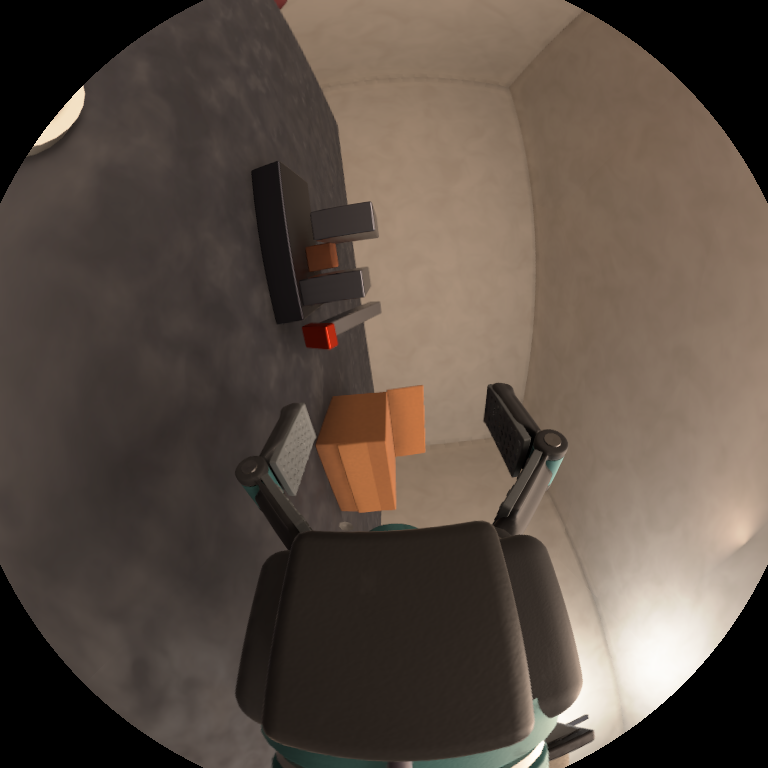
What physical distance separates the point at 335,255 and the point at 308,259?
0.031 metres

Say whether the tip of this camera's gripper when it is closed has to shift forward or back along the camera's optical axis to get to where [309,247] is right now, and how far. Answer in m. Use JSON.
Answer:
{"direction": "forward", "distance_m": 0.094}

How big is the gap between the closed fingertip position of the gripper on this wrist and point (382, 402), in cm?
24.2

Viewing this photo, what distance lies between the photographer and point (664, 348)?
1.088m

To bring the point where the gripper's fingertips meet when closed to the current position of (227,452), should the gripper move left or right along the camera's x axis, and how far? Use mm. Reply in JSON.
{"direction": "left", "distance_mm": 109}

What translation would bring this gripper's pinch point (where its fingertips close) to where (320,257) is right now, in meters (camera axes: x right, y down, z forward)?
(-0.072, -0.145, 0.100)

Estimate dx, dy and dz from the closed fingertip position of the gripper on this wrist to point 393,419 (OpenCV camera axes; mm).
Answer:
(9, 46, 299)

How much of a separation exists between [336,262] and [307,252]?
0.114 feet

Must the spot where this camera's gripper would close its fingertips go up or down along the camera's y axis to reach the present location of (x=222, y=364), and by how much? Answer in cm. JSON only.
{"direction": "up", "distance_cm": 2.8}

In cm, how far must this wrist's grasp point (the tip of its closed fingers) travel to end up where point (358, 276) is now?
13.7

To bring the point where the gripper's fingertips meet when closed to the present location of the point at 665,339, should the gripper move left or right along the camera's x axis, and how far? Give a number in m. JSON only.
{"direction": "right", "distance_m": 2.137}

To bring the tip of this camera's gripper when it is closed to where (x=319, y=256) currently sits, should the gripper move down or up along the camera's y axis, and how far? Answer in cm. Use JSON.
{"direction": "up", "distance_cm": 14.6}

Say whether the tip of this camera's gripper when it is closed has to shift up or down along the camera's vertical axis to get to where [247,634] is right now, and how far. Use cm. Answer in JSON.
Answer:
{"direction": "down", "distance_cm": 3.9}

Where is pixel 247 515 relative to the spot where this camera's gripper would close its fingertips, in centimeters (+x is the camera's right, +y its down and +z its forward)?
(-10.4, 7.9, 1.2)

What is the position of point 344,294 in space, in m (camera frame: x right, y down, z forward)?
(-0.036, -0.081, 0.220)

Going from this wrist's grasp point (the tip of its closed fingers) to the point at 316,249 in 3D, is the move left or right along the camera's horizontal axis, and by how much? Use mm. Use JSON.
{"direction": "left", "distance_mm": 76}

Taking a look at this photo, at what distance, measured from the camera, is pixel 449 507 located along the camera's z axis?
3.231 meters

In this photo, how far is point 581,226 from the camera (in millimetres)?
1748

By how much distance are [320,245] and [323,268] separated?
0.025 m

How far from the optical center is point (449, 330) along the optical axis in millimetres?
3452
